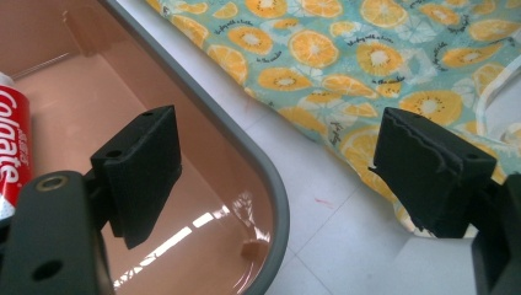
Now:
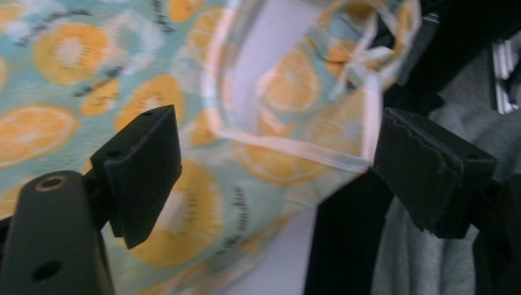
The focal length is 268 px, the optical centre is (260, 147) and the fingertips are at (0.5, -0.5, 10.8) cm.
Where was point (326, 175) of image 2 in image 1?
out of view
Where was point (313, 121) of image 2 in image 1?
out of view
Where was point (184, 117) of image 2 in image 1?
[458, 119]
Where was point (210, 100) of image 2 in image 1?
[480, 117]
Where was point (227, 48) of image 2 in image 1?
[494, 92]
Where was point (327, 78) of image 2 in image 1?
out of view
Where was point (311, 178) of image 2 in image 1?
out of view
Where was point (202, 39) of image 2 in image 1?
[484, 79]
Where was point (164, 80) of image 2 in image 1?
[443, 93]
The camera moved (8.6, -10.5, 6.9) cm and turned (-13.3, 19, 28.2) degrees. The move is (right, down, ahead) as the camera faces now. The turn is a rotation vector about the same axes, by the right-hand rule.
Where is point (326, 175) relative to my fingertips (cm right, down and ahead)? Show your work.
In image 1: out of view, so can't triangulate
Estimated depth ≈ 14.8 cm
Right of the camera = (x - centre x) × depth / focal length = (326 - 260) × 14.8 / 268 = 3.6 cm
Down from the camera = (y - centre y) × depth / focal length = (175 - 147) × 14.8 / 268 = 1.5 cm
Offset = (right, down, depth) - fingertips = (3.6, 1.5, 14.8) - (0.5, -0.5, 10.8) = (3.1, 2.0, 4.0) cm
If I closed now, would that point be between the fingertips? no
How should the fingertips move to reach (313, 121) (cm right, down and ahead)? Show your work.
In image 1: out of view, so can't triangulate
Estimated depth ≈ 17.0 cm
Right of the camera = (x - centre x) × depth / focal length = (313 - 260) × 17.0 / 268 = 3.4 cm
Down from the camera = (y - centre y) × depth / focal length = (121 - 147) × 17.0 / 268 = -1.6 cm
Offset = (right, down, depth) - fingertips = (3.4, -1.6, 17.0) - (0.5, -0.5, 10.8) = (2.9, -1.1, 6.2) cm
If I closed now, would that point be between the fingertips? no
